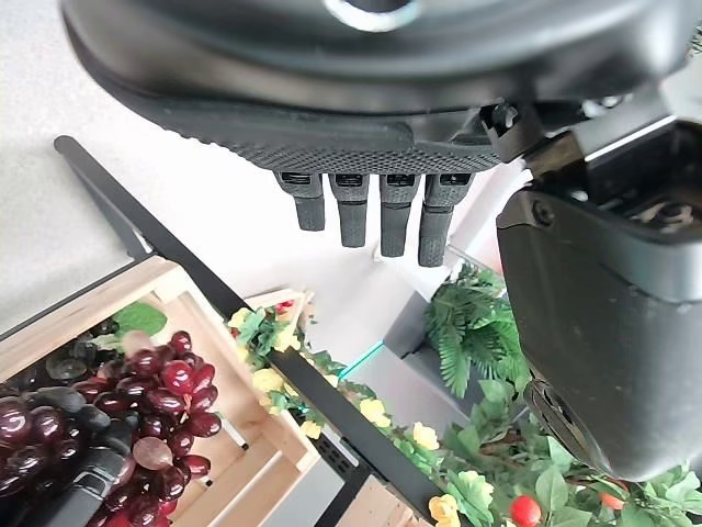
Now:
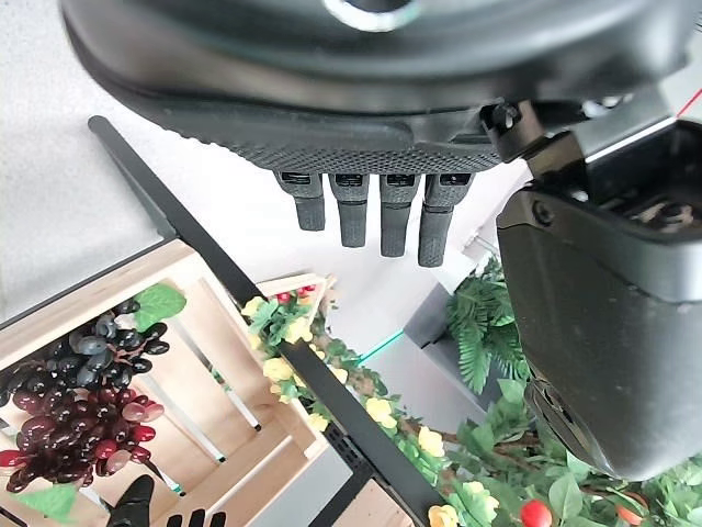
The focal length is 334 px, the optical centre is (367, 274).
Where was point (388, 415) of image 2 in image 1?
[382, 415]
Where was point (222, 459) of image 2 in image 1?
[208, 482]
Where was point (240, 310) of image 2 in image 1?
[226, 322]
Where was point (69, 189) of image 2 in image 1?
[34, 211]
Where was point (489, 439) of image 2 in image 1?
[474, 441]
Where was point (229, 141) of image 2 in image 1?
on the gripper
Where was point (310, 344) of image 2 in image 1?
[300, 352]
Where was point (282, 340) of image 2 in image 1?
[271, 349]
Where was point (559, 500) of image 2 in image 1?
[546, 492]
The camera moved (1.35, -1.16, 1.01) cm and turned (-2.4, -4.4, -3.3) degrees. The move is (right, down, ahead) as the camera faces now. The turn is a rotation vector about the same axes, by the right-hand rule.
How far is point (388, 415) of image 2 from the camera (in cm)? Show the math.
Match in image 1: (382, 415)
Lens distortion: small
With the camera's turn undone = (382, 415) rotated by (2.4, 4.4, 3.3) degrees = (400, 401)
Parallax in y = 401 - 415 = -14 px
Pixels from centre = 401 - 274 = 127 px
Depth = (focal length * move down - pixels from centre * move ahead) / parallax = (334 * (-1.16) - 127 * 1.01) / (-14) = (-387.44 - 128.27) / (-14) = -515.71 / (-14) = 36.8 cm
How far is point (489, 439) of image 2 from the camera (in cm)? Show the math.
Match in image 1: (474, 441)
Lens distortion: small
With the camera's turn undone = (474, 441) rotated by (2.4, 4.4, 3.3) degrees = (491, 435)
Parallax in y = 435 - 439 = -4 px, too small to triangulate
Estimated depth: about 110.6 cm
